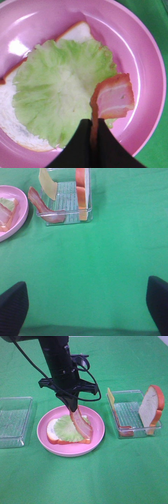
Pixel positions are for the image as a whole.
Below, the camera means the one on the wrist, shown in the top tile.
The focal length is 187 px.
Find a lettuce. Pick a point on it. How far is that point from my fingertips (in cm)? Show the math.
Where the fingertips would meet: at (90, 132), depth: about 12.1 cm
Lettuce: at (59, 87), depth: about 18.6 cm
Ahead = object depth - fingertip depth = 18.6 - 12.1 = 6.5 cm
Right of the fingertips: about -3.1 cm
Down from the fingertips: about -2.7 cm
Straight-line distance = sqrt(ahead^2 + right^2 + down^2) = sqrt(6.5^2 + (-3.1)^2 + (-2.7)^2) = 7.7 cm
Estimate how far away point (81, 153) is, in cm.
7.8
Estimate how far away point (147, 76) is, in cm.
21.4
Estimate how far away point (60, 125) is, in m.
0.199
